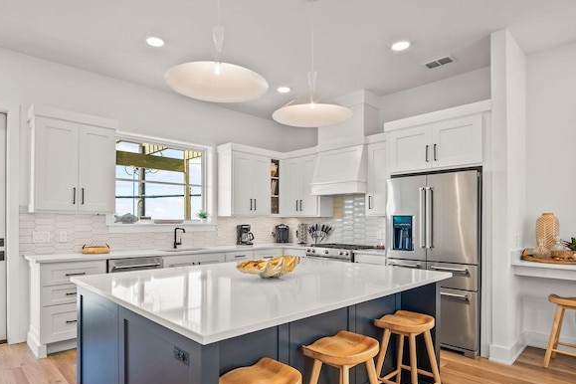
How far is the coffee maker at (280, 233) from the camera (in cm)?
610.5
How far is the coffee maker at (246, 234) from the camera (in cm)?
567.6
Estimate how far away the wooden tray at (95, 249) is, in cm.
399.2
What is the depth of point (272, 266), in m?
2.346
